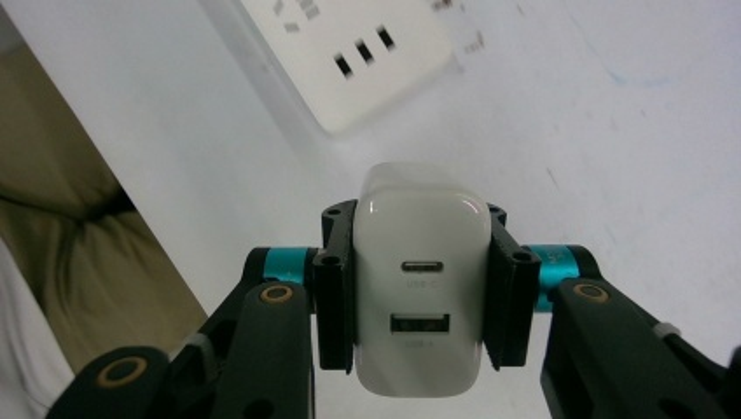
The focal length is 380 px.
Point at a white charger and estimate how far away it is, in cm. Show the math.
Pixel: (423, 220)
Opposite edges: (357, 280), (484, 280)
Size in the image = 484 - 357 = 127 px
True size ≈ 3.0 cm
Depth = focal length × true size / size in the image = 380 × 3.0 / 127 = 9.0 cm
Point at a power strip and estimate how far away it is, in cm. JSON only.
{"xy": [359, 48], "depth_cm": 20.9}
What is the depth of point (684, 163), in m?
0.231
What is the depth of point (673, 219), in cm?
23.2
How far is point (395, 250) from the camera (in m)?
0.086
